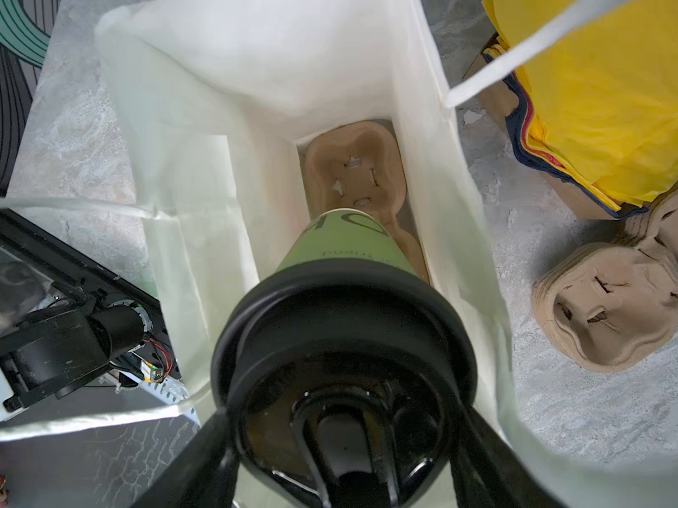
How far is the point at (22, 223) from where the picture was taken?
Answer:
42.7 cm
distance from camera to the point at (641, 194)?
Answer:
27.1 cm
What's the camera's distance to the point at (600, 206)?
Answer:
28.5 cm
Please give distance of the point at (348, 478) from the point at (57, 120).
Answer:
56.3 cm
